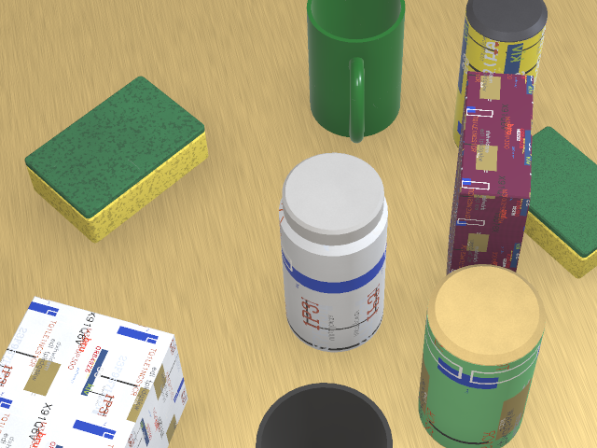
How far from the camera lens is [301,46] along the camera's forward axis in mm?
1004

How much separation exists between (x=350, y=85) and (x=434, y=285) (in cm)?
14.7

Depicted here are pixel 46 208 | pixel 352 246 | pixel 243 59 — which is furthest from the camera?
pixel 243 59

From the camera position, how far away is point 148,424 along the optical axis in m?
0.756

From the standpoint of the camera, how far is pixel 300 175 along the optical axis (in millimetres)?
757

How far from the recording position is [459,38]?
3.294 ft

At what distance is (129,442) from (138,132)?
26.5cm

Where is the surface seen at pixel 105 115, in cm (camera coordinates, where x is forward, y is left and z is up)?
(92.2, 13.8, 7.8)

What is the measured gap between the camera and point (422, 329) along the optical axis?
2.801 ft

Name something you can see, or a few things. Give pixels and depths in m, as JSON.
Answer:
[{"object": "sponge", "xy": [563, 203], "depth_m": 0.870}, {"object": "jar", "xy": [333, 251], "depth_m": 0.747}]

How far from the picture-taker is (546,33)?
3.296 feet

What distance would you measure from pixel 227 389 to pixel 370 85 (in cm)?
23.7

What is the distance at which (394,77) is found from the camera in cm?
91.5

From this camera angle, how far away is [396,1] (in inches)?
35.38

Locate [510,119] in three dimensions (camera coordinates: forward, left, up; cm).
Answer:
(73.5, -12.1, 5.9)

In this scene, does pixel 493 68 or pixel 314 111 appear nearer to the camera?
pixel 493 68

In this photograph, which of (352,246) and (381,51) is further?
(381,51)

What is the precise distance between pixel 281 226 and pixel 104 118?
0.714ft
